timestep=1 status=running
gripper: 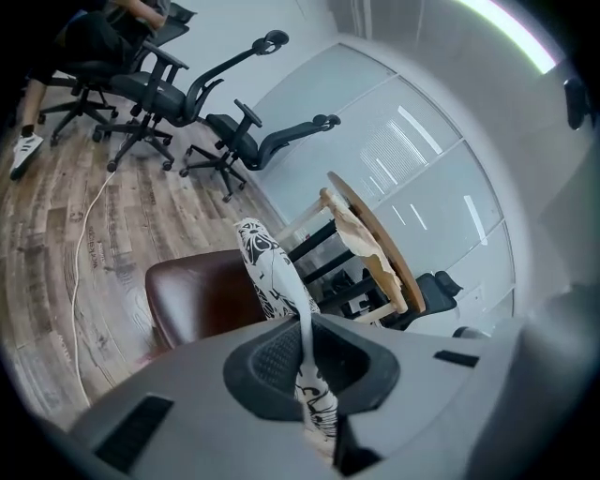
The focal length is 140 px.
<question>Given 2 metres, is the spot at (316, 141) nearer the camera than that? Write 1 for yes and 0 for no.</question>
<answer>1</answer>
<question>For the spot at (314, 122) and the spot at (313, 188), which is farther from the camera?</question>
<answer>The spot at (313, 188).</answer>
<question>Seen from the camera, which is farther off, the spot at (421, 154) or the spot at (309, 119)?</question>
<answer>The spot at (309, 119).</answer>
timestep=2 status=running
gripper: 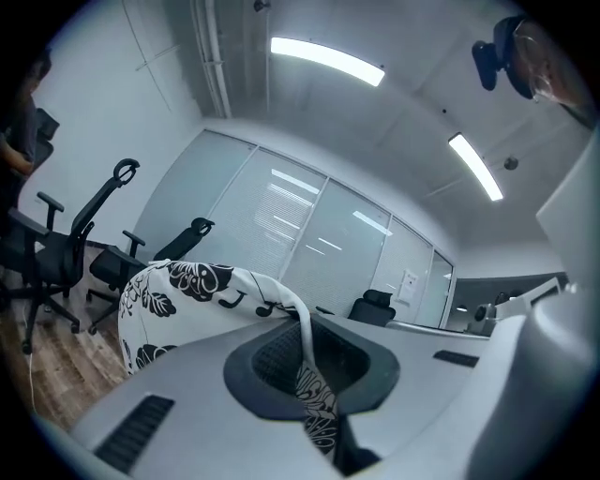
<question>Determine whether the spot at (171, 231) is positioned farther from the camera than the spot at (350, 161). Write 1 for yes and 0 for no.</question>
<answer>0</answer>
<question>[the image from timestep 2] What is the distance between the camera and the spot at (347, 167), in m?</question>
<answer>1.880 metres.</answer>
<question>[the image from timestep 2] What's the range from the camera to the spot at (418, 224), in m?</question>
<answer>1.950 metres.</answer>
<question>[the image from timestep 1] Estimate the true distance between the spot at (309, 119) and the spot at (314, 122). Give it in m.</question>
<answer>0.504 metres.</answer>
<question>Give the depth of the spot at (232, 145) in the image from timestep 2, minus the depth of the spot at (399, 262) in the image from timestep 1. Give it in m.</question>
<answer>1.286 metres.</answer>
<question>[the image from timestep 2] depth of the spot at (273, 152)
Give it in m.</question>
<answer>1.731 metres.</answer>
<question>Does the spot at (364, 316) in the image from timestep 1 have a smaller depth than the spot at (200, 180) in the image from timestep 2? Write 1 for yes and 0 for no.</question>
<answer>1</answer>
